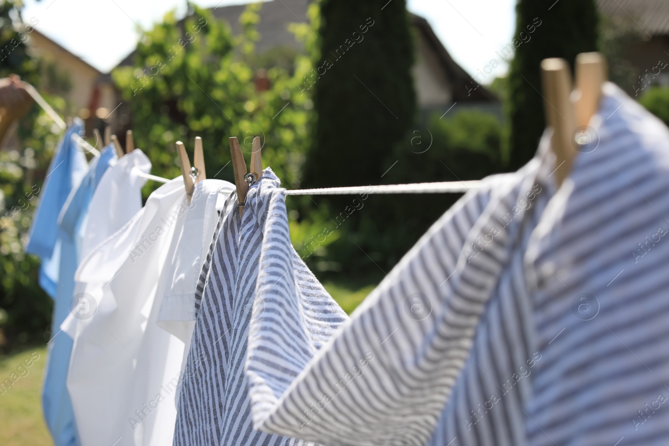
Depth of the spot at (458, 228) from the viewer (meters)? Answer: 0.510 m
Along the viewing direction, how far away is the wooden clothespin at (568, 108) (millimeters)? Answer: 478 mm
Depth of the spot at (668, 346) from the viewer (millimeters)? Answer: 469 mm
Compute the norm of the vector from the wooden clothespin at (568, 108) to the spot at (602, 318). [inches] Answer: 4.5 in
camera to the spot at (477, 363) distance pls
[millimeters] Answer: 500 mm
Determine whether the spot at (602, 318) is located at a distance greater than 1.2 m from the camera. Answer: no
